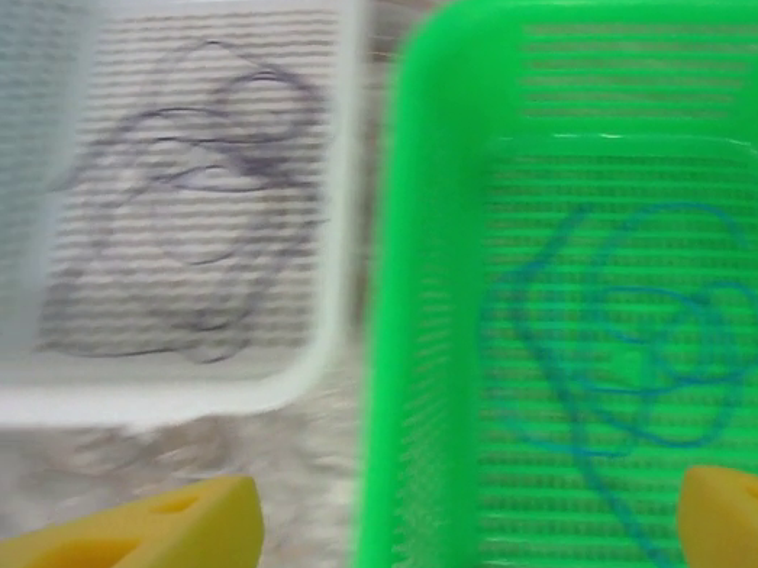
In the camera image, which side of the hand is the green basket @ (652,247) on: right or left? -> Right.
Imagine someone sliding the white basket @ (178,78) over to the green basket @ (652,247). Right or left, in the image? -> Right.
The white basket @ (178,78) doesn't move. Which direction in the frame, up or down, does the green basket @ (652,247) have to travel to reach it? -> Up.
